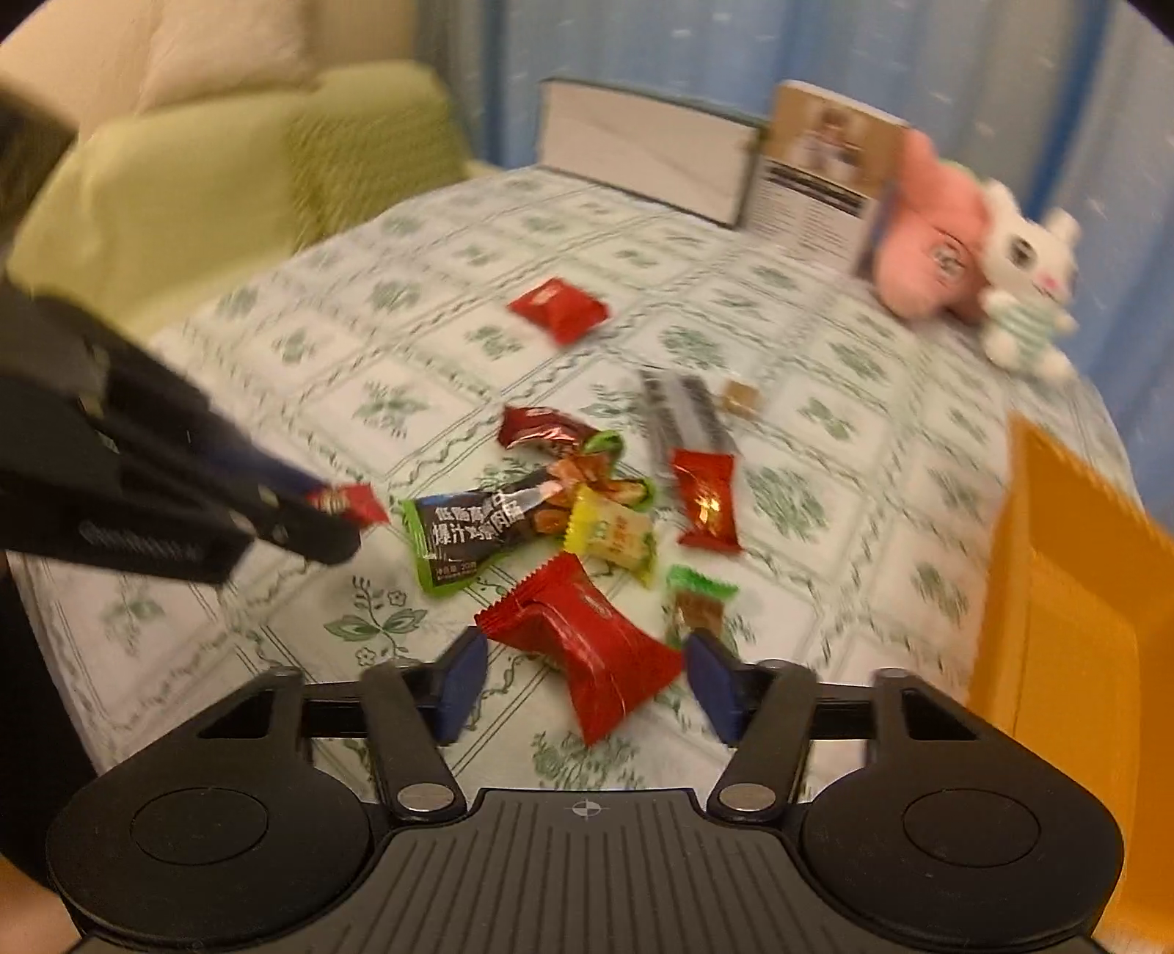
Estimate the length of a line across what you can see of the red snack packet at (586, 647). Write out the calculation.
Actual size ≈ 6.1 cm
Edges: (524, 579), (640, 705)
Size in pixels = √((640 − 524)² + (705 − 579)²) = 171 px
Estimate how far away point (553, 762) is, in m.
0.17
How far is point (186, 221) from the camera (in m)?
0.82
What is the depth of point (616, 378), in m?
0.32
